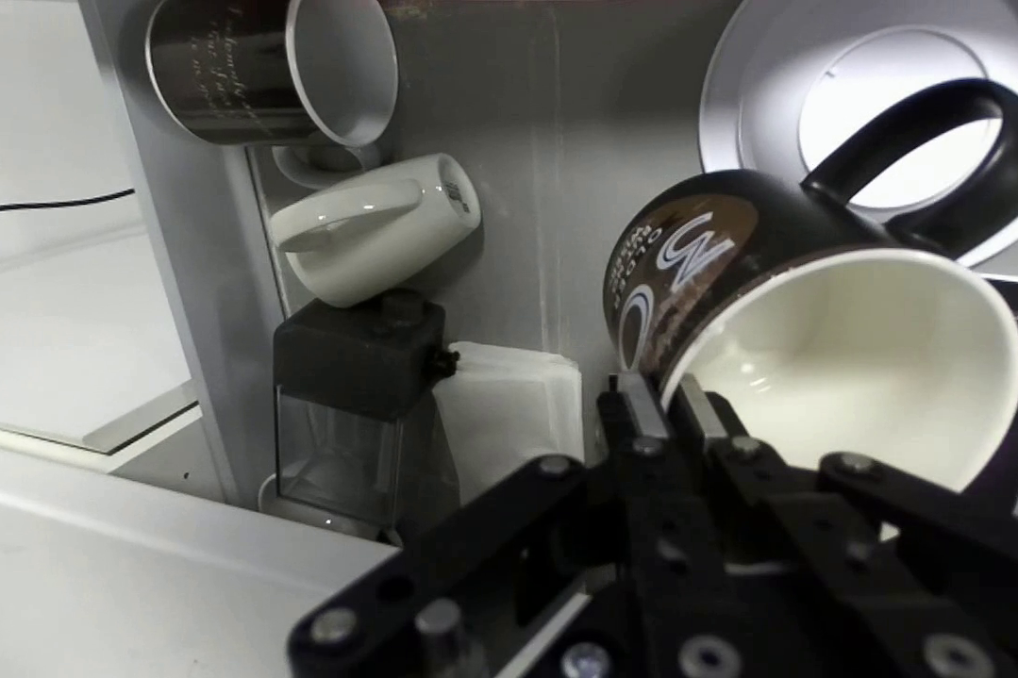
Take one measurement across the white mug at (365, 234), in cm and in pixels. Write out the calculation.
True size ~ 11.6 cm
Opposite edges: (292, 268), (473, 186)
Size in the image = sqrt((473 - 292)**2 + (268 - 186)**2) = 199 px
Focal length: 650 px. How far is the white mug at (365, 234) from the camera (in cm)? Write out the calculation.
Distance from the camera = focal length * true size / size in the image = 650 * 11.6 / 199 = 37.9 cm
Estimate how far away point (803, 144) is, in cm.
27.4
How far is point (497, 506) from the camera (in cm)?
11.0
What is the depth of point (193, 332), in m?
0.447
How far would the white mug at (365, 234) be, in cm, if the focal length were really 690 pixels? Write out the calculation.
Distance from the camera = focal length * true size / size in the image = 690 * 11.6 / 199 = 40.2 cm
